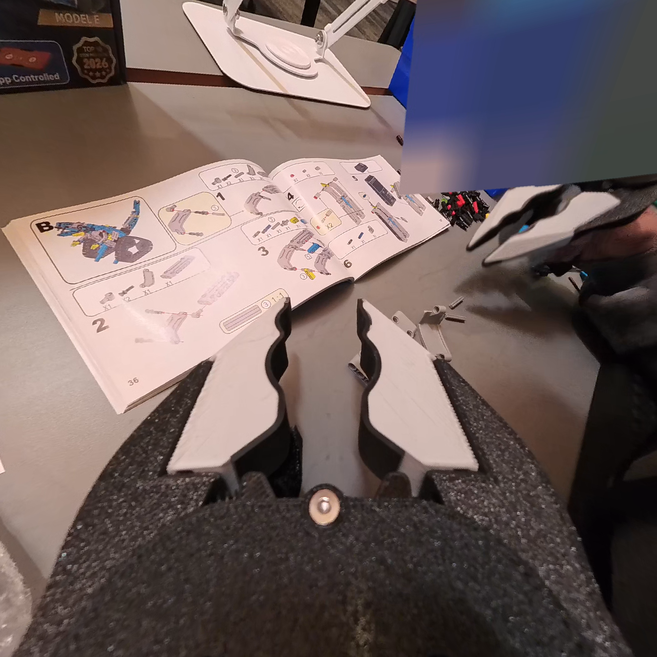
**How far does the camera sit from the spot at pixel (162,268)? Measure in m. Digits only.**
0.169

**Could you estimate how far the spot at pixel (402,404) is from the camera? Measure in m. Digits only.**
0.077

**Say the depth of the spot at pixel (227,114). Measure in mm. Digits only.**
276

